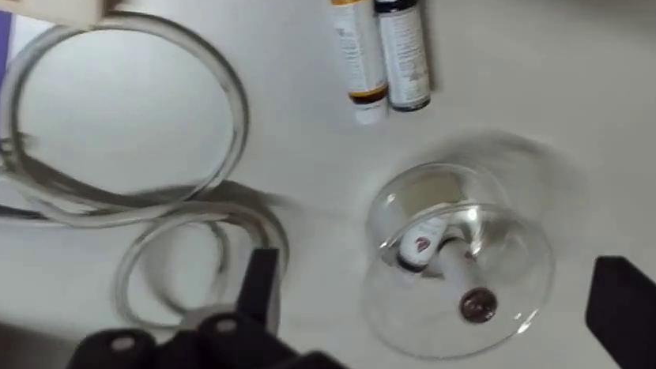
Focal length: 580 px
From the viewpoint of this shot, is the surface at 165,203 under 0.82 meters away? Format: JSON
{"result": true}

From where the camera stands, is the surface at 541,66 or the surface at 88,22 closer? Format: JSON
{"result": "surface at 88,22"}

What's the distance from my viewpoint to the surface at 51,321, in metres? Format: JSON
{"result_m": 0.42}

How much distance separates the camera from the surface at 173,122, in metres? Format: JSON
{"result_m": 0.36}

How far is the surface at 273,119 from me, looking through this camera, in metres? Format: JSON
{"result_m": 0.36}

Work out how far the surface at 92,159 is from the camera's viewpoint. Use metres. Format: JSON
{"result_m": 0.37}

So how far is the surface at 88,22 from the surface at 165,203, in metres? Format: JSON
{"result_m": 0.13}

